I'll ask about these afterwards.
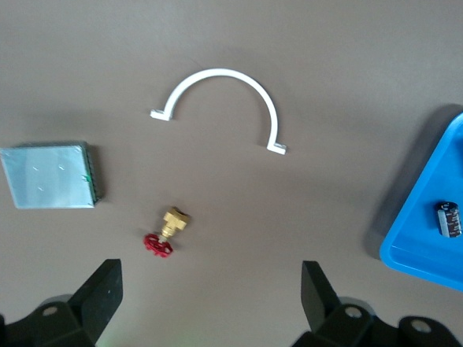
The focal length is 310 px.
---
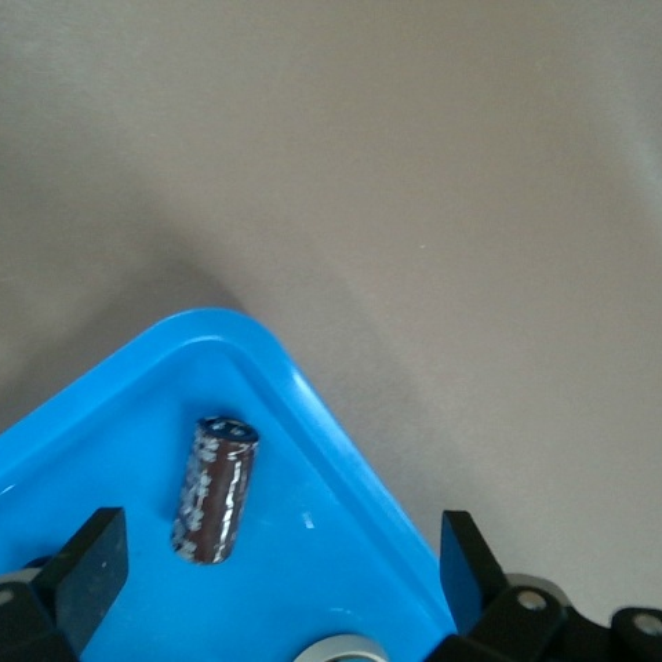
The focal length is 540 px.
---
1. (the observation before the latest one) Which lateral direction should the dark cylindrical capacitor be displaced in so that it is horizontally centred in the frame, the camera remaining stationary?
left
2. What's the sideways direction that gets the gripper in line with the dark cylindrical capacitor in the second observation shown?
left
